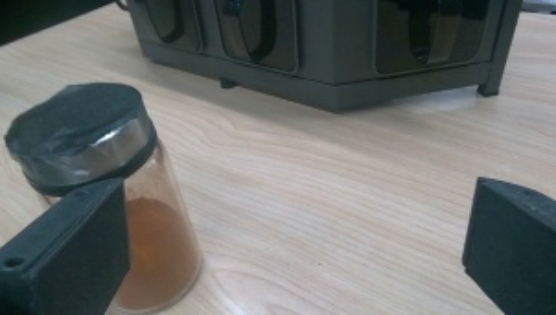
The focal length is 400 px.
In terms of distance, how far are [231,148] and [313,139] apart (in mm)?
65

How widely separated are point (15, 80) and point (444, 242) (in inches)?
20.49

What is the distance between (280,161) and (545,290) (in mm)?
227

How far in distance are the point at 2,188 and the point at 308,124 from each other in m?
0.248

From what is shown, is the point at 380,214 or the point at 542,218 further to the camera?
the point at 380,214

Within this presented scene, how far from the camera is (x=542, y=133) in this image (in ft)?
0.997

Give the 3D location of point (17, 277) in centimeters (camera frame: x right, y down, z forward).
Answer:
(-4.0, 1.8, 5.8)

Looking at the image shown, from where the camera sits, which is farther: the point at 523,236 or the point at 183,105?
the point at 183,105

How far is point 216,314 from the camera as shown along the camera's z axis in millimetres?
200

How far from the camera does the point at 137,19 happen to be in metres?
0.432

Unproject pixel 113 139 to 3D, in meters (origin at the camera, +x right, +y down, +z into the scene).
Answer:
(-0.061, -0.007, 0.147)

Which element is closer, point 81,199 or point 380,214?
point 81,199

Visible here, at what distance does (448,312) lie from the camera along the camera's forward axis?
19.2 centimetres

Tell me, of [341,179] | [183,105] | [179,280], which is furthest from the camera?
[183,105]

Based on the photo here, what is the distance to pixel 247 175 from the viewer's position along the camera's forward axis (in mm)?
287

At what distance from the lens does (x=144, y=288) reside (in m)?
0.189

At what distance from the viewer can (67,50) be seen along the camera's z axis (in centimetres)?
55.9

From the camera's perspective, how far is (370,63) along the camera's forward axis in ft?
1.003

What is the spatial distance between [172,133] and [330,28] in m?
0.157

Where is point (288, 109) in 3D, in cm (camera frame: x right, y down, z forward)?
(0.9, -4.2, 35.5)

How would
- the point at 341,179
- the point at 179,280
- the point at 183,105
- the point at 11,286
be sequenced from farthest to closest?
the point at 183,105 → the point at 341,179 → the point at 179,280 → the point at 11,286

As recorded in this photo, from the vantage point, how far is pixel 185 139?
33.4 cm

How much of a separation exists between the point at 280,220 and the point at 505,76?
269mm
